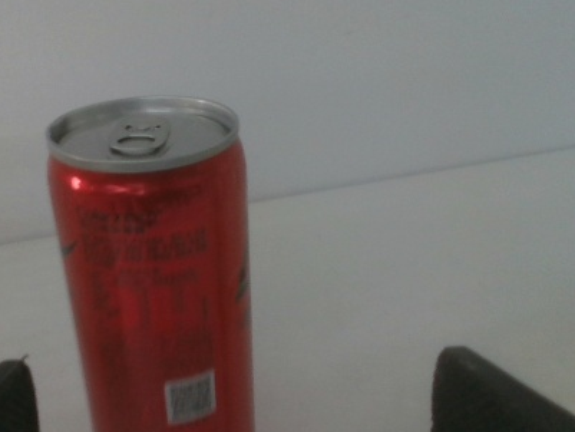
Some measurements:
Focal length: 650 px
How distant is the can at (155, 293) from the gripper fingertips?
1.8 in.
